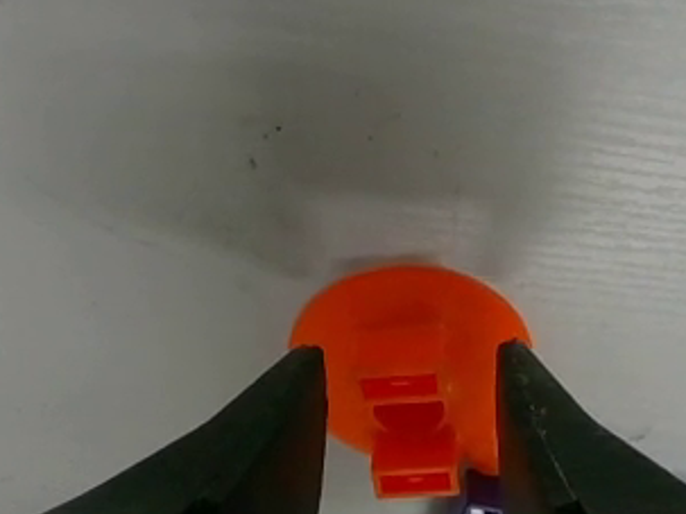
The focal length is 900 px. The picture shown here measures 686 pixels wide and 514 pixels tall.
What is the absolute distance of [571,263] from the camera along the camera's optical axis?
6.06 inches

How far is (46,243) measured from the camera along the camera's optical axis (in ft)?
0.537

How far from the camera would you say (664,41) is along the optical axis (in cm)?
13.0

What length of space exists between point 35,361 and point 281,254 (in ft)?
0.186

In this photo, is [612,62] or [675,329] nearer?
[612,62]

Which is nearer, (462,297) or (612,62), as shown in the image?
(612,62)

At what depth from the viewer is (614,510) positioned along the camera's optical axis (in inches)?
3.03

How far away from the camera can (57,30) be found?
141mm

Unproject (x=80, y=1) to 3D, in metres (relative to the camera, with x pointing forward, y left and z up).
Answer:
(0.137, 0.039, 0.038)

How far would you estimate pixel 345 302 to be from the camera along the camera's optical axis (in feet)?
0.527

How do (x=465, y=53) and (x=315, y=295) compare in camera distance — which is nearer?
(x=465, y=53)

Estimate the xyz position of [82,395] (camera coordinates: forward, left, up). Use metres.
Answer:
(0.184, 0.051, -0.027)

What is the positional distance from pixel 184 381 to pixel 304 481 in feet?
0.204

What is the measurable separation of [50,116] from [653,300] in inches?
4.22

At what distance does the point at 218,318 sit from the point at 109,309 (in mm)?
20

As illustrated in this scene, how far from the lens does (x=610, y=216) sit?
0.148m

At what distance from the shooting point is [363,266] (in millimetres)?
159

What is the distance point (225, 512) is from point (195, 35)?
0.263 ft

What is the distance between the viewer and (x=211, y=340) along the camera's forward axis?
17.3cm

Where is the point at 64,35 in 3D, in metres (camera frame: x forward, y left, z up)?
(0.141, 0.042, 0.034)

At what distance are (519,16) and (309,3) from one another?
3.1 centimetres
